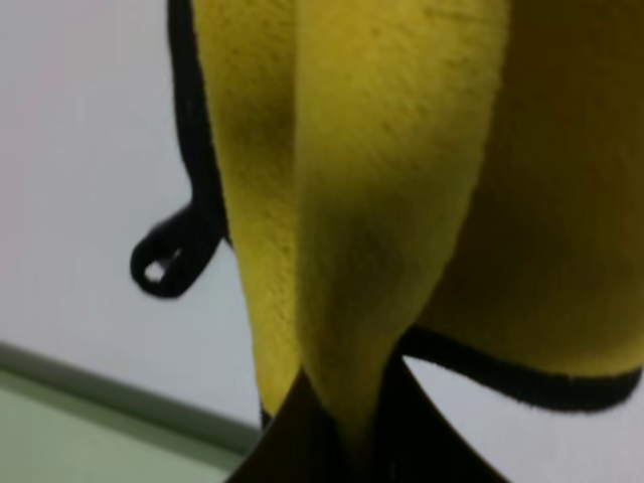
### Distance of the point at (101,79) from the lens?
About 7.3 inches from the camera.

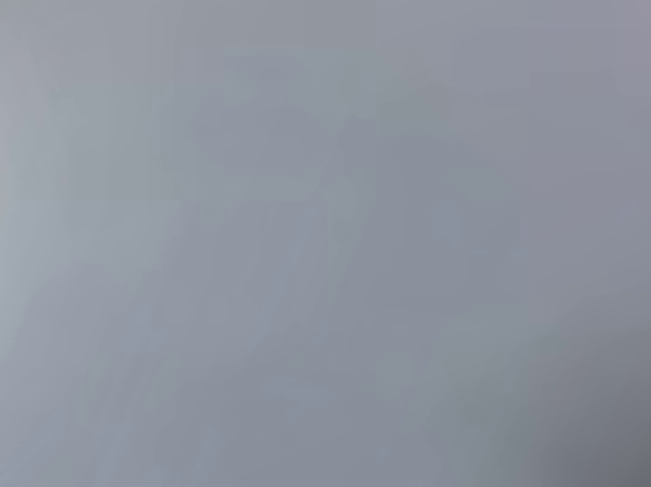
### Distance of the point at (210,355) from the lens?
About 14.2 inches from the camera.

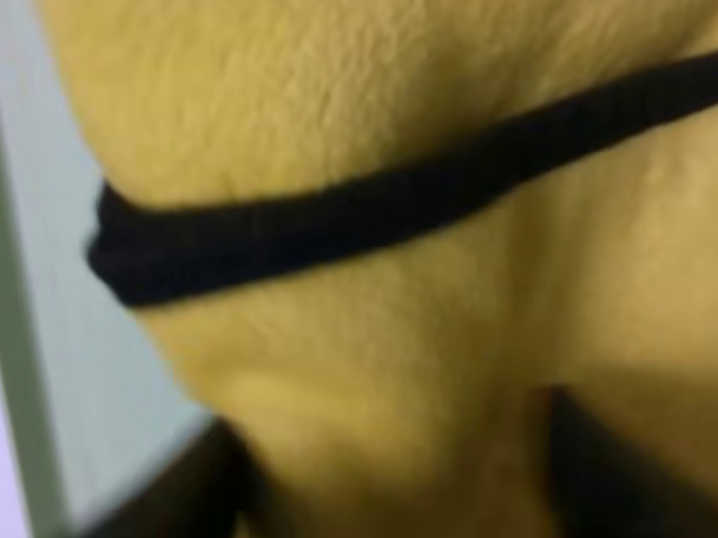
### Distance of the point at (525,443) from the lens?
About 4.0 inches from the camera.

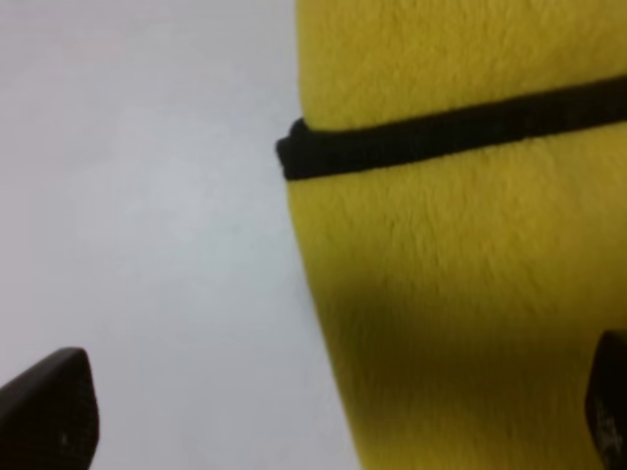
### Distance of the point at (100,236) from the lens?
About 8.0 inches from the camera.

